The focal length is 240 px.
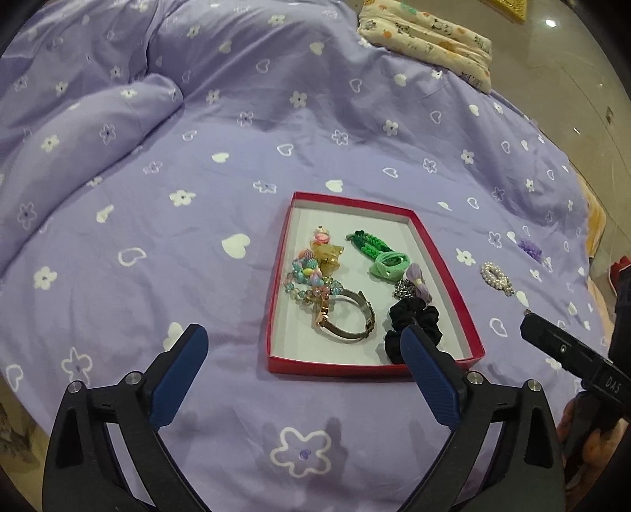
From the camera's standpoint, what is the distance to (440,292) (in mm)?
282

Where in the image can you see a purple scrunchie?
(530, 249)

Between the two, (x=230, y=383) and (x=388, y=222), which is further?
(x=388, y=222)

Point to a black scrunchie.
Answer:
[414, 321]

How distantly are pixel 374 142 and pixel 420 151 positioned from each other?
0.134 m

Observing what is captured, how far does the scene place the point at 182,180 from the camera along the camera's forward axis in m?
0.387

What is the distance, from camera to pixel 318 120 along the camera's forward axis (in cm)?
52.3

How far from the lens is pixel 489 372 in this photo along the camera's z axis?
0.623 ft

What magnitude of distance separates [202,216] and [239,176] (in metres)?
0.131

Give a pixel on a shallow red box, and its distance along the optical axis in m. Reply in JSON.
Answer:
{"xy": [442, 269], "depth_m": 0.290}

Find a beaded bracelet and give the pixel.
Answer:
[308,279]

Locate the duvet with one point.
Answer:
(91, 130)

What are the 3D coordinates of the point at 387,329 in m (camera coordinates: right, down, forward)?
(0.086, 0.073, 0.236)

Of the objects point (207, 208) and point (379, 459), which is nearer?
point (379, 459)

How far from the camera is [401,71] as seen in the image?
0.468m

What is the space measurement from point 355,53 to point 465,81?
370mm

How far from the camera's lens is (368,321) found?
0.771ft

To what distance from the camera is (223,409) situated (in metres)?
0.155

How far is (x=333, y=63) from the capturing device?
1.477ft

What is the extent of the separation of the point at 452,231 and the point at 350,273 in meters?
0.265

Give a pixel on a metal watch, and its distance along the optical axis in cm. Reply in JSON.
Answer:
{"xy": [347, 321], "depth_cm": 24.1}

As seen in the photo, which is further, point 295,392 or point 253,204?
point 253,204

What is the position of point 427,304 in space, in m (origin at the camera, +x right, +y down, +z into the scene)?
(0.144, 0.053, 0.257)
